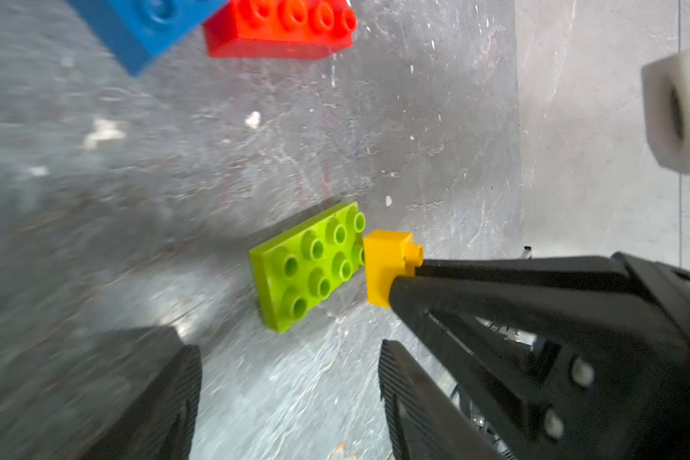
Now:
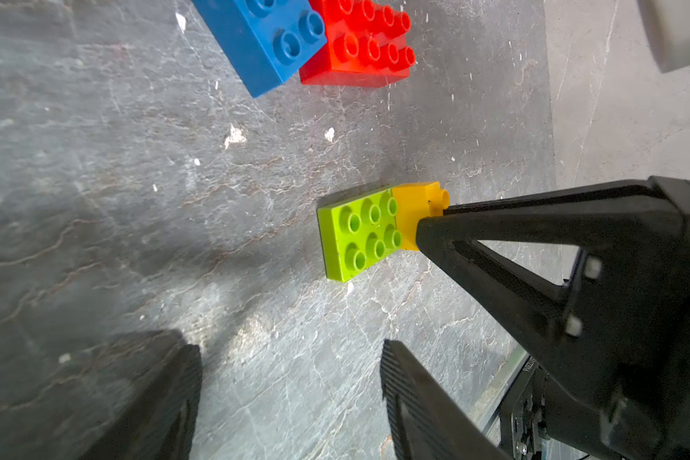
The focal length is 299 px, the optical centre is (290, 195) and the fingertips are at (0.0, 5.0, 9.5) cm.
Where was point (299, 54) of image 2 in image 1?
[177, 17]
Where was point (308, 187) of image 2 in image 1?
[225, 187]
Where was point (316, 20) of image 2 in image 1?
out of view
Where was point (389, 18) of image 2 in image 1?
out of view
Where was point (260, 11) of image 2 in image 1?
out of view
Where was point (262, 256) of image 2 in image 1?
[160, 280]
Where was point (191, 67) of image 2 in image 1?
[19, 37]
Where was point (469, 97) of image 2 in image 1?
[431, 68]
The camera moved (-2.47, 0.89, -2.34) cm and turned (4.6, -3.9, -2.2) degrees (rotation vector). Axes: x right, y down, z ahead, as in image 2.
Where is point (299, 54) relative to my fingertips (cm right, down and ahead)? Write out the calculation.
Match in image 1: (177, 17)
Lens distortion: small
With the camera's turn undone = (177, 17) rotated by (-4.6, 3.9, 2.2) degrees = (210, 48)
Parallax in x = 210 - 299 = -89 px
Pixels from centre = 210 - 290 = -80 px
Depth = (focal length * move right - pixels from centre * move ahead) / parallax = (299 * (-2.47) - (-80) * (-2.34)) / (-89) = (-738.53 - 187.2) / (-89) = -925.73 / (-89) = 10.4 cm
Right of the camera ~ 0.3 cm
Down from the camera ~ -4.6 cm
From the fingertips = (right, down, depth) - fingertips = (0.3, -4.6, 10.4) - (0.0, 5.0, 9.5) = (0.3, -9.6, 0.9) cm
Is that point where the fingertips would close? no
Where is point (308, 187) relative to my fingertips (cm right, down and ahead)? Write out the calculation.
Match in image 1: (225, 187)
Lens distortion: small
With the camera's turn undone = (225, 187) rotated by (-4.6, 3.9, 2.2) degrees = (246, 209)
Parallax in x = 246 - 308 = -62 px
Pixels from centre = 246 - 290 = -44 px
Depth = (focal length * move right - pixels from centre * move ahead) / parallax = (299 * (-2.47) - (-44) * (-2.34)) / (-62) = (-738.53 - 102.96) / (-62) = -841.49 / (-62) = 13.6 cm
Right of the camera = (x - centre x) * depth / focal length = (308 - 290) * 13.6 / 299 = 0.8 cm
Down from the camera = (y - centre y) * depth / focal length = (187 - 195) * 13.6 / 299 = -0.4 cm
From the fingertips = (right, down, depth) - fingertips = (0.8, -0.4, 13.6) - (0.0, 5.0, 9.5) = (0.8, -5.4, 4.1) cm
Is that point where the fingertips would close? no
